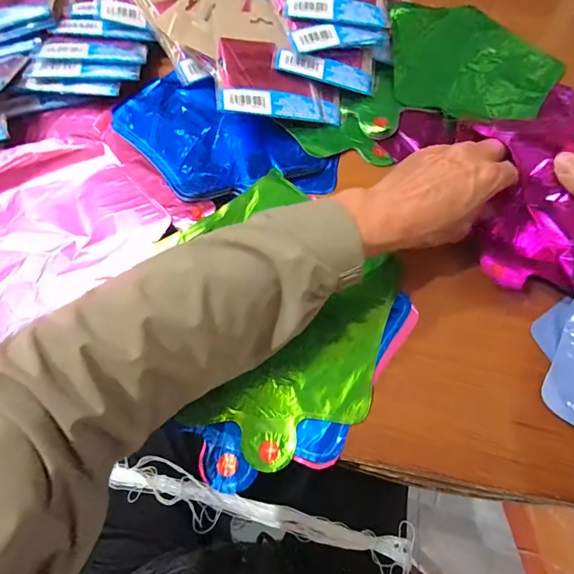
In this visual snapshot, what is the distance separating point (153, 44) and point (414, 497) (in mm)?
1122

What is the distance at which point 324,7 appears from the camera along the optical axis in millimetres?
446

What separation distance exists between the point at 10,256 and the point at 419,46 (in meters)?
0.51

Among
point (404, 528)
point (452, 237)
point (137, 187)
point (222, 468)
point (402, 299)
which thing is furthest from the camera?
point (404, 528)

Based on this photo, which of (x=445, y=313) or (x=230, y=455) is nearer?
(x=230, y=455)

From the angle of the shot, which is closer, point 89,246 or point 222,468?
point 222,468

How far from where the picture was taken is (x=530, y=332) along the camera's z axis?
1.150ft

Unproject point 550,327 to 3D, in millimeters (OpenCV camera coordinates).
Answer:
(233, 36, 348)

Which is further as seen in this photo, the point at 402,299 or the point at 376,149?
the point at 376,149

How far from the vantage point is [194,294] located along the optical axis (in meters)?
0.23

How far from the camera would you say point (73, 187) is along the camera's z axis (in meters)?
0.41

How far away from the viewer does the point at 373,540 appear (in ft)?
1.65

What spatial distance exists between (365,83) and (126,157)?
11.25 inches

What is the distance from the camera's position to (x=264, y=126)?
0.45 meters

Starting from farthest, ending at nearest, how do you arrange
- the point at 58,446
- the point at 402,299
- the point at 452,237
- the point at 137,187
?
the point at 137,187 → the point at 402,299 → the point at 452,237 → the point at 58,446

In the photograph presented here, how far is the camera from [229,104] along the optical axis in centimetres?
41.3

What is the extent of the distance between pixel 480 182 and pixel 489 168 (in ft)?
0.05

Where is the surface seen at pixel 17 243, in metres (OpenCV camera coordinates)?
(-0.262, -0.042, 0.383)

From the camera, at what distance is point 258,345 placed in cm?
28.1

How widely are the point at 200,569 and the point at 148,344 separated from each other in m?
0.36

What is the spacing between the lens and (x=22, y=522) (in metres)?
0.17

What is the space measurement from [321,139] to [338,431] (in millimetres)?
314

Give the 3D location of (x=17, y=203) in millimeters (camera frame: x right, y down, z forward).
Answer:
(-272, -84, 397)
